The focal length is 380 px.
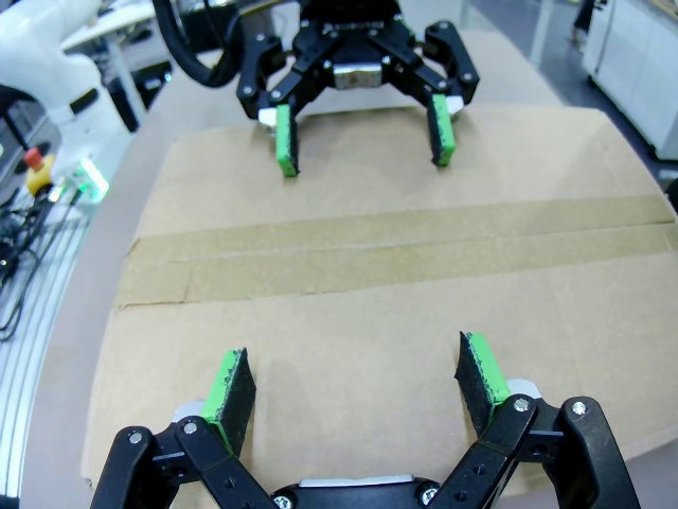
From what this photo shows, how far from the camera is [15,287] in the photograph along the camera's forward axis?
516 mm

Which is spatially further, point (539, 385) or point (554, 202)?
point (554, 202)

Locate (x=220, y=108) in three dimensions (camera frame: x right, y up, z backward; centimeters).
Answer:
(-16.5, 21.3, -48.5)

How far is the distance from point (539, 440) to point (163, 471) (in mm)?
101

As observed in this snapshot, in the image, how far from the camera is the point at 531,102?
43.2 centimetres

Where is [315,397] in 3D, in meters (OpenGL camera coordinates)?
(-0.010, -0.053, -0.146)

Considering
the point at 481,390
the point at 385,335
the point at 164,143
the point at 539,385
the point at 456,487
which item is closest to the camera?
the point at 456,487

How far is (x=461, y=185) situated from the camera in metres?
0.20

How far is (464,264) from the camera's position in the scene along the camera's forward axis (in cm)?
17.4

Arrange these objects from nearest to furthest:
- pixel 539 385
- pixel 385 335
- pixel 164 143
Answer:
pixel 539 385 < pixel 385 335 < pixel 164 143

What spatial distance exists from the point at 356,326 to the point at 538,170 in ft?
0.49

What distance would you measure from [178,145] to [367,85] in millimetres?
142

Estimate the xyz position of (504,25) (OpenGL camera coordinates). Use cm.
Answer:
(133.5, 191.4, -249.4)

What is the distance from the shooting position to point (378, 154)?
0.749ft

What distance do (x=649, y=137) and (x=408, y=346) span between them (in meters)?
2.11

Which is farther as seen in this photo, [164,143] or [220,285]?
[164,143]

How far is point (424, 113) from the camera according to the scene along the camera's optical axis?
0.825ft

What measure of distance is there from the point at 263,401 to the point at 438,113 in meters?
0.18

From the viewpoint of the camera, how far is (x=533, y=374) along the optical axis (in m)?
0.14

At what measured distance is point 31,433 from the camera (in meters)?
0.24

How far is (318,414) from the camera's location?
14.2cm

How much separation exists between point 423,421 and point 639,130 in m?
2.28

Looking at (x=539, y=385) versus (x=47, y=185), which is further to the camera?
(x=47, y=185)
